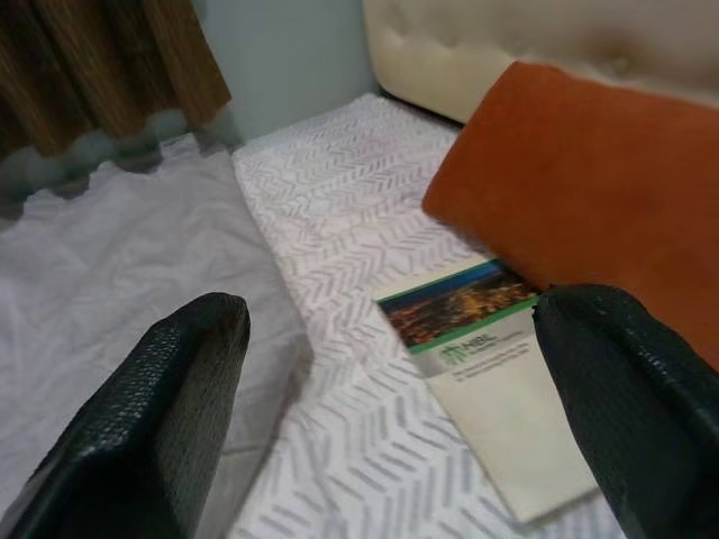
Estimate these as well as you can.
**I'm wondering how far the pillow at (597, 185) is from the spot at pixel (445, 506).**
Around 32.5 centimeters

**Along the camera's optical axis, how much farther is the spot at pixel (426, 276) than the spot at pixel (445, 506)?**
Around 20.9 centimeters

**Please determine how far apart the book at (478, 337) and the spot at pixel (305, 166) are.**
Around 53.9 centimeters

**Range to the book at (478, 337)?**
Around 47.6 centimeters

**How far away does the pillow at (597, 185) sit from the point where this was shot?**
Around 43.8 centimeters

